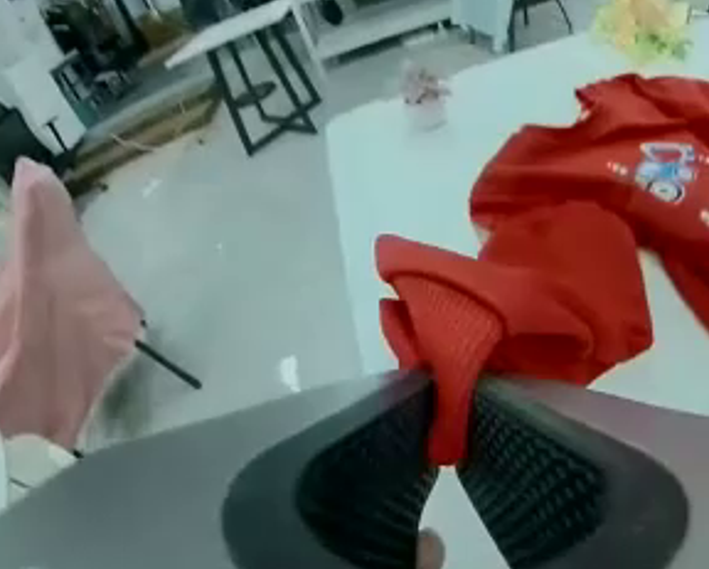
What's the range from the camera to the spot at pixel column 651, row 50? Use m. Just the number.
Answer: 0.37
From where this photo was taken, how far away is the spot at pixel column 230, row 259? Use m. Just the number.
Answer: 1.76
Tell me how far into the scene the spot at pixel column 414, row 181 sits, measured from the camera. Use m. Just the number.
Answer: 0.42
